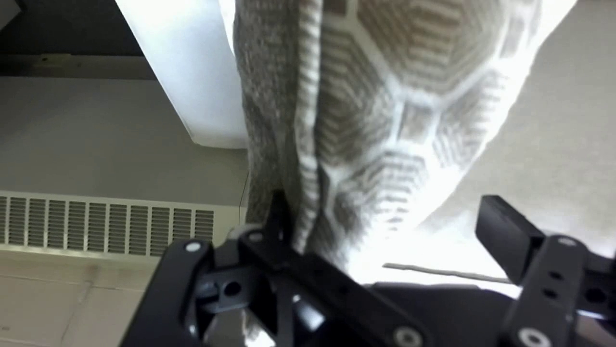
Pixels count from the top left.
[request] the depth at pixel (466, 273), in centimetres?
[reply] 58.0 cm
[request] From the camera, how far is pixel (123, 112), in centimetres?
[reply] 102.5 cm
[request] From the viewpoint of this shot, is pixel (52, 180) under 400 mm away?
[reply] No
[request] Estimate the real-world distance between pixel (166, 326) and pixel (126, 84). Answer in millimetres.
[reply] 1205 mm
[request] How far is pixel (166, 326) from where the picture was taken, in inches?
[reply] 3.1 in
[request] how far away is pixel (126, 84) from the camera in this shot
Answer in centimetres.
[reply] 110.8 cm
